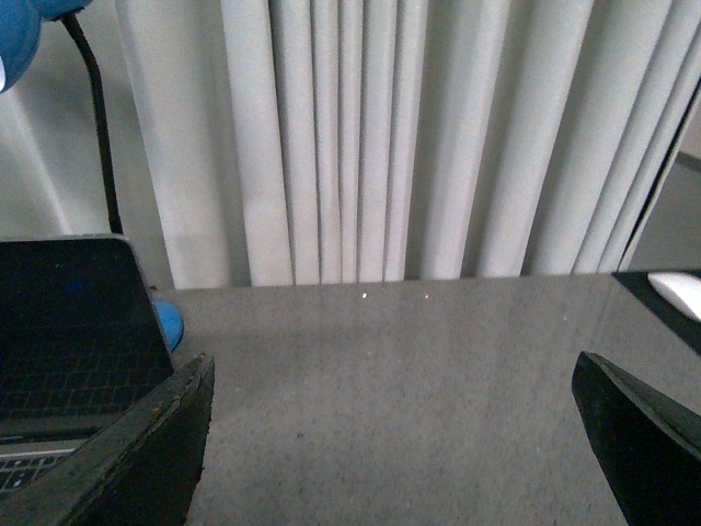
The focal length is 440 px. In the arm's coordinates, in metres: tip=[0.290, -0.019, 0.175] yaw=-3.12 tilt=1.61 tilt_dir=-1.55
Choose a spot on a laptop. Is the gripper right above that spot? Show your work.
Laptop: at (83, 375)
Going straight down, the gripper lands: below the image
Error right in the image ≈ -0.220 m
Error up in the image ≈ 0.183 m
Image right, in the arm's axes = (cos(yaw), sin(yaw)) = (cos(-3.12), sin(-3.12)) = (-1.000, -0.022)
Image up, in the arm's axes = (-sin(yaw), cos(yaw)) = (0.022, -1.000)
Move = error right × image right + error up × image up = -0.220 × (-1.000, -0.022) + 0.183 × (0.022, -1.000) = (0.224, -0.178) m
New position = tip + move = (0.290, -0.019) + (0.224, -0.178) = (0.514, -0.197) m
Distance to move = √(0.224² + (-0.178)²) = 0.286 m
Lined up (within 0.02 m)? 0.286 ≥ 0.02, so no
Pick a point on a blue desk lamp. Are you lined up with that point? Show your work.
Blue desk lamp: at (23, 16)
Going straight down, the gripper lands: below the image
Error right in the image ≈ -0.236 m
Error up in the image ≈ 0.271 m
Image right, in the arm's axes = (cos(yaw), sin(yaw)) = (cos(-3.12), sin(-3.12)) = (-1.000, -0.022)
Image up, in the arm's axes = (-sin(yaw), cos(yaw)) = (0.022, -1.000)
Move = error right × image right + error up × image up = -0.236 × (-1.000, -0.022) + 0.271 × (0.022, -1.000) = (0.242, -0.266) m
New position = tip + move = (0.290, -0.019) + (0.242, -0.266) = (0.532, -0.285) m
Distance to move = √(0.242² + (-0.266)²) = 0.360 m
Lined up (within 0.02 m)? 0.360 ≥ 0.02, so no
